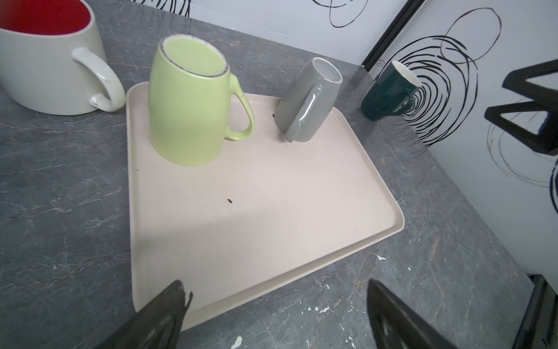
(1) To keep the handle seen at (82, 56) from colliding with the light green mug, which sideways direction in the image should it not be moved, left or right?
Solution: right
(2) If you cut the photo in half but wanted to keep the handle, which half would you keep, right or left?
Solution: left
(3) Measuring x from the photo's centre, increasing to the right, is the light green mug's horizontal error positive or negative?
Solution: negative
